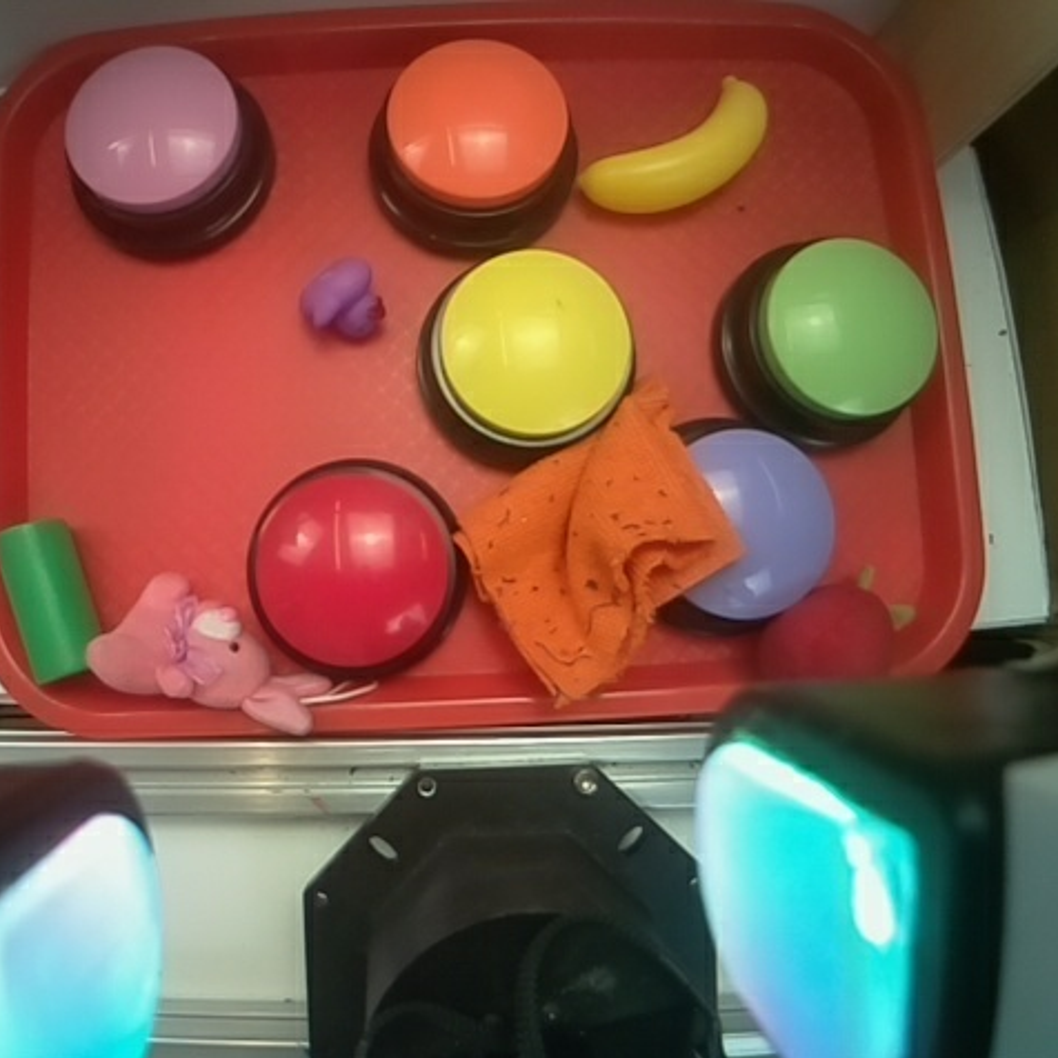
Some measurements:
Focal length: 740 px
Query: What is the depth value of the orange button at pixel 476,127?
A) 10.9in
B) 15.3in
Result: A
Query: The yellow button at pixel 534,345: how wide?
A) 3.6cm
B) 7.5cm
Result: B
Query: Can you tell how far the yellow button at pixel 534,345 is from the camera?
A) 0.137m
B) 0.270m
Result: B
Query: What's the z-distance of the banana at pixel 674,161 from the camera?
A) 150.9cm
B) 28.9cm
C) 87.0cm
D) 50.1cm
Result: B
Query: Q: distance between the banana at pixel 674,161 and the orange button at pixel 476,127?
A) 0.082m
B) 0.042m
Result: A
